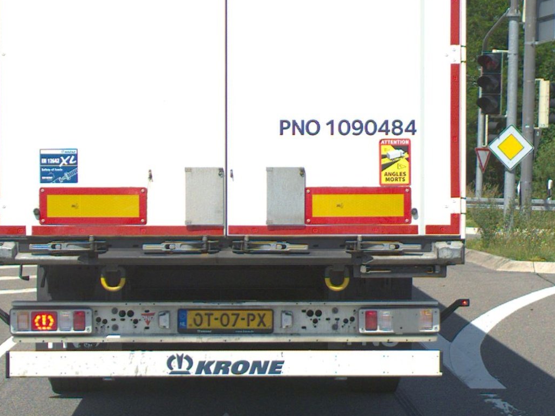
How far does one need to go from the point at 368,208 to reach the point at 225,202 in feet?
2.59

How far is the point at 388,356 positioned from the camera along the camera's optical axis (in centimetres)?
1221

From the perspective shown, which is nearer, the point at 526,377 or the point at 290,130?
the point at 290,130

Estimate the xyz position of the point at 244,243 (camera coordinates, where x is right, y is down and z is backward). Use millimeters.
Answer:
(-174, 189, -9926)

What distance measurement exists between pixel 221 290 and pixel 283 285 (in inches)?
15.7

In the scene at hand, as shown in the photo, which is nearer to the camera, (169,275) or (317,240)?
(317,240)

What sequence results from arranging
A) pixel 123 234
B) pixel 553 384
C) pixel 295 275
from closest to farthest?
pixel 123 234 → pixel 295 275 → pixel 553 384

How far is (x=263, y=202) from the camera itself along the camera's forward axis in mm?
10190

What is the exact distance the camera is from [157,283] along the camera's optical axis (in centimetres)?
1173

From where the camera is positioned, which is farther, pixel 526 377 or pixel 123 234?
pixel 526 377

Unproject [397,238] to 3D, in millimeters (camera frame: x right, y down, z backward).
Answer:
(636, 160, -9834)

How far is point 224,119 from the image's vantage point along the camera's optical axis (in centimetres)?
1010

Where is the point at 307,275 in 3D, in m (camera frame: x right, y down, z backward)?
(0.19, 0.42, -11.76)

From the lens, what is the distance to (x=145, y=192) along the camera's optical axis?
33.5ft

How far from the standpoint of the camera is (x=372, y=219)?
9.83 metres

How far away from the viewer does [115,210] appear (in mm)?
9793

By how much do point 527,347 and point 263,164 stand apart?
6.48 m

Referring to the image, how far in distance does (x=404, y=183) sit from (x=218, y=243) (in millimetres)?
1092

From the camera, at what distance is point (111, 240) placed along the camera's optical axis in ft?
32.0

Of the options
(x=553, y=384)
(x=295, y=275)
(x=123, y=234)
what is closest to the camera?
(x=123, y=234)

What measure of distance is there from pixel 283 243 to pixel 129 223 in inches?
32.8

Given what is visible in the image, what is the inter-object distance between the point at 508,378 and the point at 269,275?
9.39 ft

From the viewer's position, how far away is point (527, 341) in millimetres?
16551
